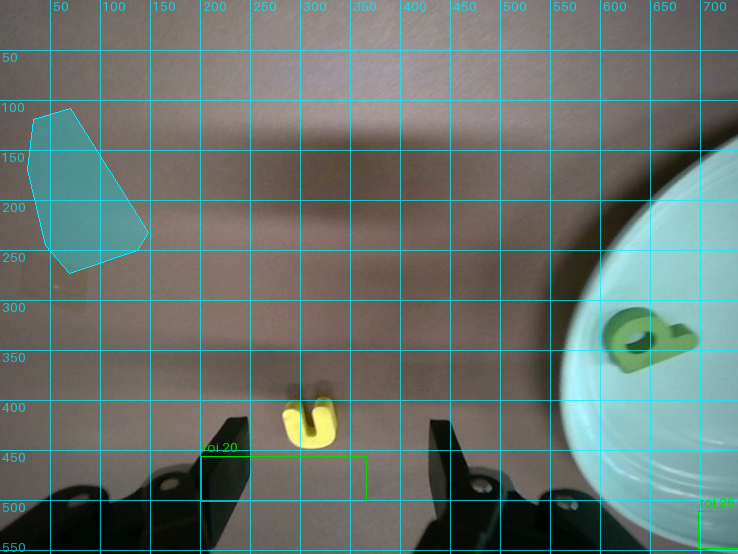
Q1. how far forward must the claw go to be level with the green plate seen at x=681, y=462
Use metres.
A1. 0.037 metres.

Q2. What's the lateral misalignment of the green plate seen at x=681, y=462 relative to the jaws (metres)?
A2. Right 0.155 metres.

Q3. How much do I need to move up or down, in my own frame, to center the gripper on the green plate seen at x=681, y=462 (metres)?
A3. Down 0.030 metres.

